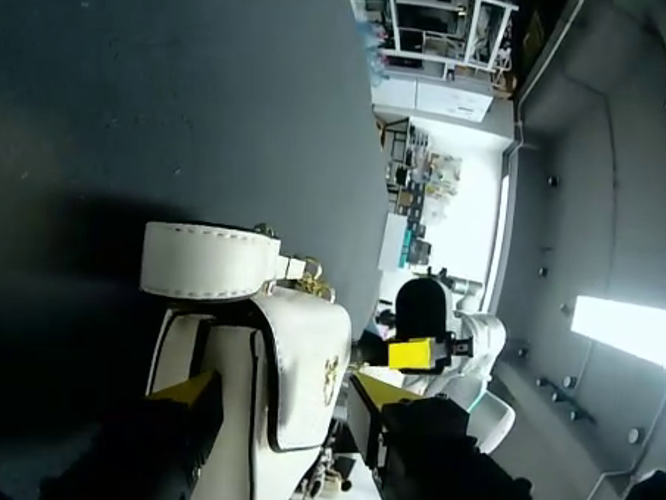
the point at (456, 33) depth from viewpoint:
2.85 m
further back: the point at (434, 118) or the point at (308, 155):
The point at (434, 118)
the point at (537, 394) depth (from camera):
3.86 m
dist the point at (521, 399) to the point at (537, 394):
0.42 m
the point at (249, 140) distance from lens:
0.15 m
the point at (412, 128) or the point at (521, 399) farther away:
The point at (412, 128)
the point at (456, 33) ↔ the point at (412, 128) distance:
2.55 m
